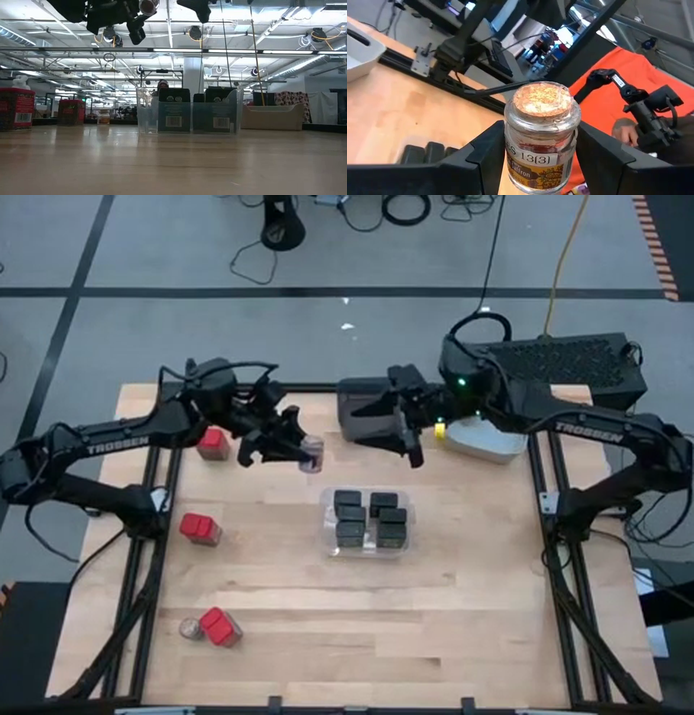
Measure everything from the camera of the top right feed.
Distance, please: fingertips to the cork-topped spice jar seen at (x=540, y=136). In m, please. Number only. 0.034
